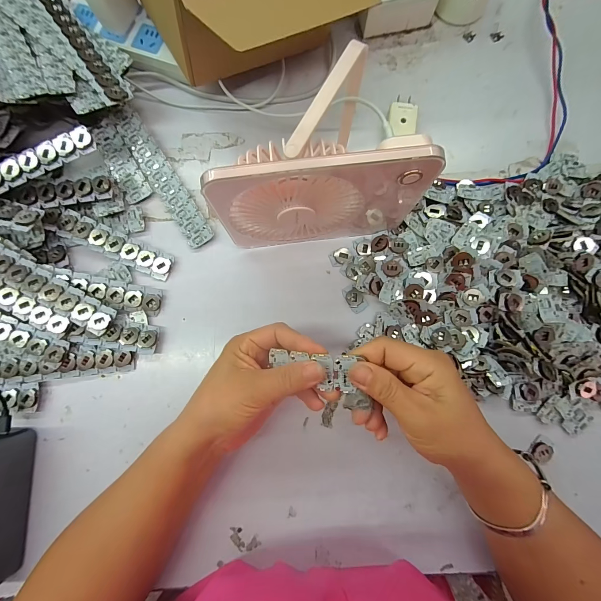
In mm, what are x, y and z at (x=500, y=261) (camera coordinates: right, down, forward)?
(207, -40, 302)

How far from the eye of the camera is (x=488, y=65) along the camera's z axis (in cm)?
35.6

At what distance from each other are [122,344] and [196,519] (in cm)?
18.8

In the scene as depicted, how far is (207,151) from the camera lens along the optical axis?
1.139 ft

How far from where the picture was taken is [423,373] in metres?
0.21

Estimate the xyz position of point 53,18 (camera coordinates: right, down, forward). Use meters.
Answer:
(-0.261, -0.298, 0.309)

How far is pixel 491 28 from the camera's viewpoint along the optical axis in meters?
0.36

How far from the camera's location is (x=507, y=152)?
0.34m

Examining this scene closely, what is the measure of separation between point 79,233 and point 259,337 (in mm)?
239

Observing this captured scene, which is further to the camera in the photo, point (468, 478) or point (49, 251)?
point (49, 251)

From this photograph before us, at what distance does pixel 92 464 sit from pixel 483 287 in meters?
0.43

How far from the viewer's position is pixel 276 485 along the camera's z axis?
29.2 cm

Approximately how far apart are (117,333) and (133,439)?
0.361ft

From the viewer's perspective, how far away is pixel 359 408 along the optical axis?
219mm

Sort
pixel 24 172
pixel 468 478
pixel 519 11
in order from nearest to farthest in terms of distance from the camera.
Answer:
pixel 468 478 → pixel 24 172 → pixel 519 11

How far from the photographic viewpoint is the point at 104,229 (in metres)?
0.32

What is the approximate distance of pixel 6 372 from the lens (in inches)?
11.52

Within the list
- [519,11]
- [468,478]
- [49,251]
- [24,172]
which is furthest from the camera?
[519,11]

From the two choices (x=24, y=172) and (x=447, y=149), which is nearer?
(x=24, y=172)

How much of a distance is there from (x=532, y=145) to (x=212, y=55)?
0.37 m

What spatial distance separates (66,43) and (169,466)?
1.411 ft

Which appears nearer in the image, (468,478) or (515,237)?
(468,478)

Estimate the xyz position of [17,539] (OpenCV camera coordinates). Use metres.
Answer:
(-0.270, 0.228, 0.278)
